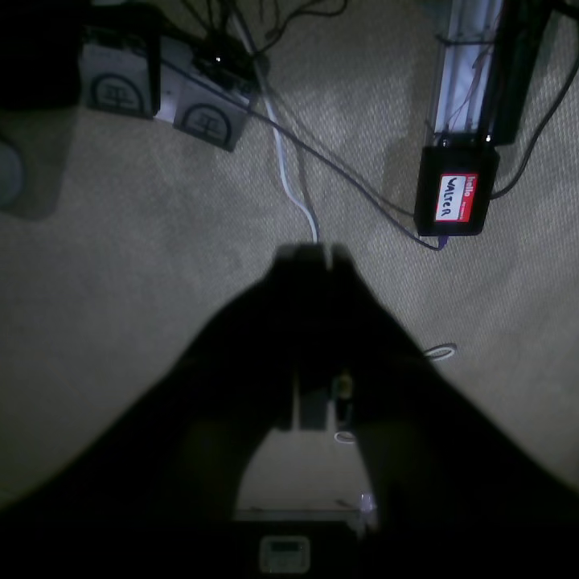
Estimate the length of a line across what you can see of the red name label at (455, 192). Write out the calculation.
True size ~ 6.8 cm
Endpoints: (451, 222), (459, 174)
Apparent size = sqrt((459 - 451)**2 + (222 - 174)**2) = 49 px
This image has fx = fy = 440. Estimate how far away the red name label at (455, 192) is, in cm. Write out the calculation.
Distance = focal length * true size / apparent size = 440 * 6.8 / 49 = 61.1 cm
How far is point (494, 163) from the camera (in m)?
0.575
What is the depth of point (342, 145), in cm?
65.5
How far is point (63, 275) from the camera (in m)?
0.817
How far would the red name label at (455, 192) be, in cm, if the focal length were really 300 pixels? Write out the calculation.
Distance = focal length * true size / apparent size = 300 * 6.8 / 49 = 41.6 cm
